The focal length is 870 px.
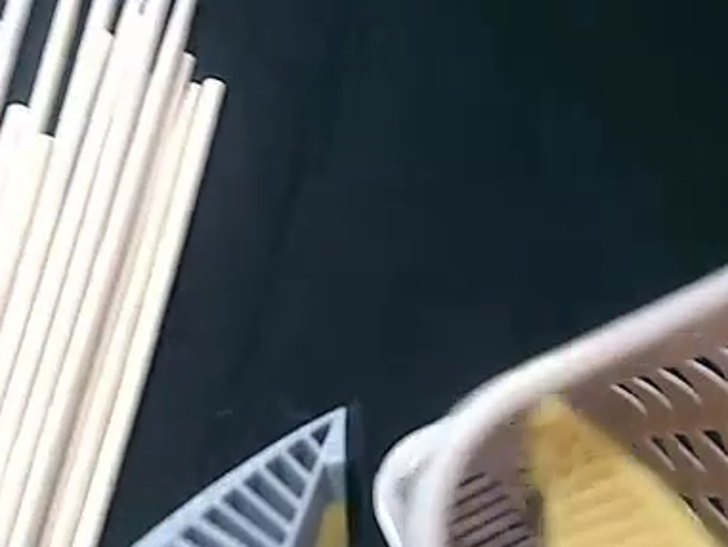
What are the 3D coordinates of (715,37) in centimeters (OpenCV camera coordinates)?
(10.2, -6.9, 25.2)

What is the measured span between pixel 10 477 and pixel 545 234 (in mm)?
154

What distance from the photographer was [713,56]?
0.822ft

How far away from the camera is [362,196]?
0.241 meters

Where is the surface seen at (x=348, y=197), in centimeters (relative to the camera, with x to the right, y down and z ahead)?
(-0.4, -2.1, 24.0)

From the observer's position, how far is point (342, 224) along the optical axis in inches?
9.42

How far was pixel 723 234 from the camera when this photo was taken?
0.799 feet

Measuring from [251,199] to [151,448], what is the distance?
2.79 inches

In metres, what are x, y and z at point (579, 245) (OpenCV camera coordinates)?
(0.060, -0.008, 0.241)

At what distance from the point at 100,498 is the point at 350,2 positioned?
150mm

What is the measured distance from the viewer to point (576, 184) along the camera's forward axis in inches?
9.58

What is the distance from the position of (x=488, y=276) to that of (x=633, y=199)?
0.155 feet

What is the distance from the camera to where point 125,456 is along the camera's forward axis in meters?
0.228

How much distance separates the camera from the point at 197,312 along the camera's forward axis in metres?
0.234

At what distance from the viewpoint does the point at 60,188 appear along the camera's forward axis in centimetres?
23.3

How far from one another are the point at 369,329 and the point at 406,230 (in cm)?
2.9

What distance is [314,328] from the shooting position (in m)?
0.235

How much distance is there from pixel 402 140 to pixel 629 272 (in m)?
0.074
